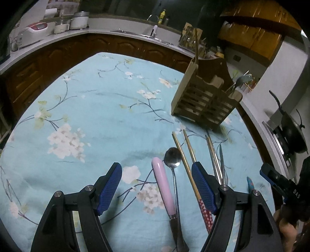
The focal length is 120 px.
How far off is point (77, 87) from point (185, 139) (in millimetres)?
299

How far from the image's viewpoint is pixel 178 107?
286 millimetres

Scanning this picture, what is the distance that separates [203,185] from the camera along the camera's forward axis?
82mm

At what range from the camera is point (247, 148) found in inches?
13.69

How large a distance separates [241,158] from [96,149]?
377 millimetres

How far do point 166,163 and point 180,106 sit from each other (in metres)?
0.149

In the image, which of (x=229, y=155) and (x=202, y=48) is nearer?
(x=229, y=155)

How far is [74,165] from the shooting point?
14.1cm

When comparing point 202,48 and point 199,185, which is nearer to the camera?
point 199,185

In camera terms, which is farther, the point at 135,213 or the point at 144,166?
the point at 144,166

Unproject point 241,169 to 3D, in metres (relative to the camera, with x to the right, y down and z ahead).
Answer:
(0.235, 0.104, 0.261)

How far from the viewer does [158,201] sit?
6.13 inches

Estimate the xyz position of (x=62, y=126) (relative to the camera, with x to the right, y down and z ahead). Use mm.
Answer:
(-173, -11, 168)

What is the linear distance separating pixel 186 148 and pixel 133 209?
0.156 meters

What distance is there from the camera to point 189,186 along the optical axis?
0.186 m

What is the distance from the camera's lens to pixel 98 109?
8.82 inches

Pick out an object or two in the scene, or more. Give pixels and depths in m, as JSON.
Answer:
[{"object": "floral cloth", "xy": [87, 120], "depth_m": 0.197}]

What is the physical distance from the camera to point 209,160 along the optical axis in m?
0.243
